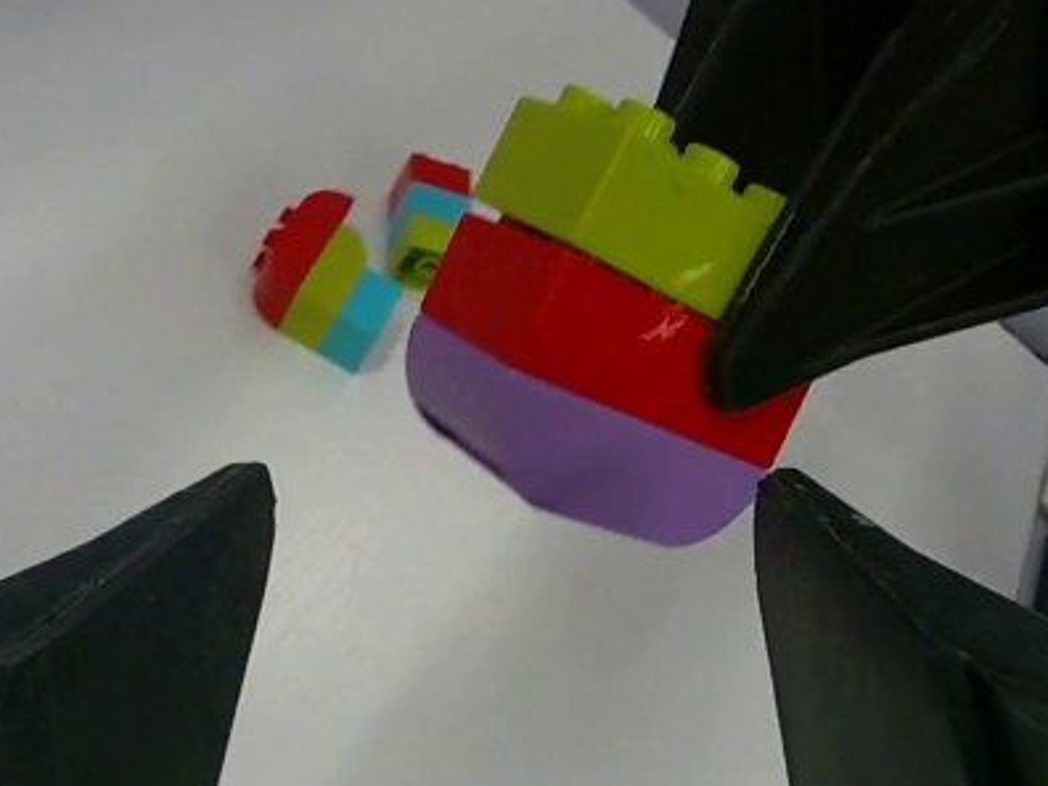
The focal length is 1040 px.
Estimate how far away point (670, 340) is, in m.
0.165
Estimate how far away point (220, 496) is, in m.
0.128
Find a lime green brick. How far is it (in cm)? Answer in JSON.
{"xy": [591, 170], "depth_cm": 15.6}
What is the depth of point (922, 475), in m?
0.598
